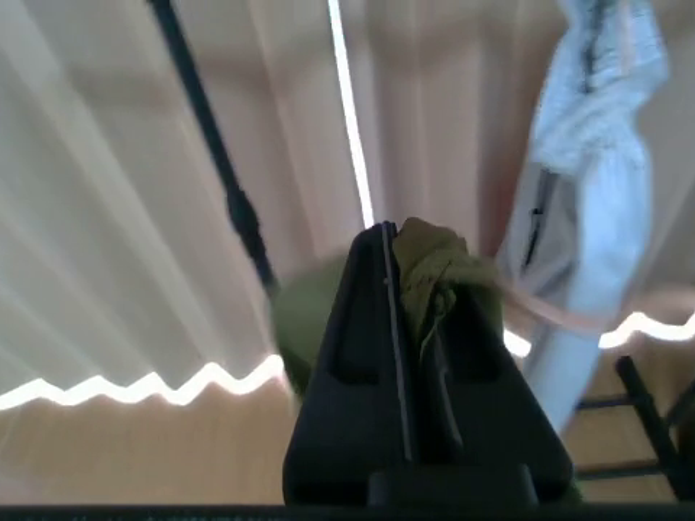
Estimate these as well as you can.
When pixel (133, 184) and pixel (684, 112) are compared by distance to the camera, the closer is pixel (684, 112).
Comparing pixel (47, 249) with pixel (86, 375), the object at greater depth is pixel (86, 375).
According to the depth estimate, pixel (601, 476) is 0.999 m from the camera.
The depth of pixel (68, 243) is 0.879 m.
